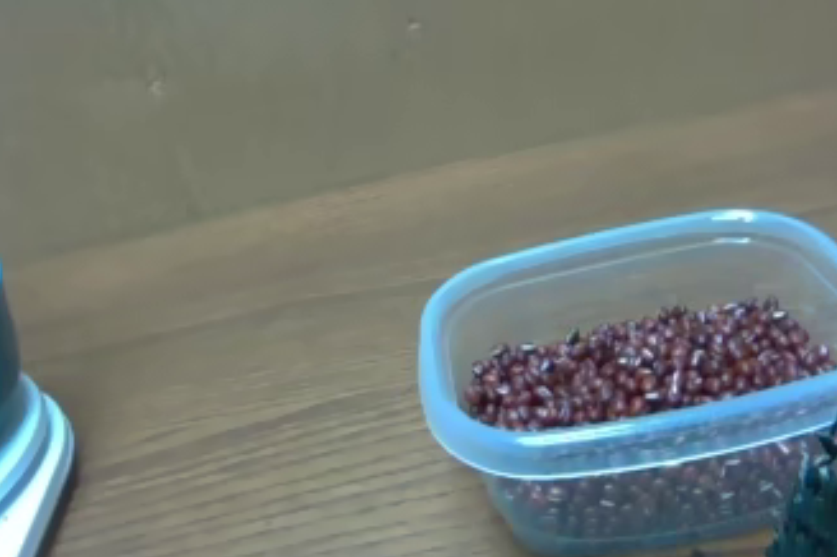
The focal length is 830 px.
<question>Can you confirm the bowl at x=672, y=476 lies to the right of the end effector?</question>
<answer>Yep.</answer>
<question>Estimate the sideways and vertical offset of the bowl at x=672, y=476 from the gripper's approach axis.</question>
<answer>9.0 centimeters right, 11.6 centimeters down.</answer>
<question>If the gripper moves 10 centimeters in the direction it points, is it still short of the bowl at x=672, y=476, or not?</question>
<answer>Yep.</answer>
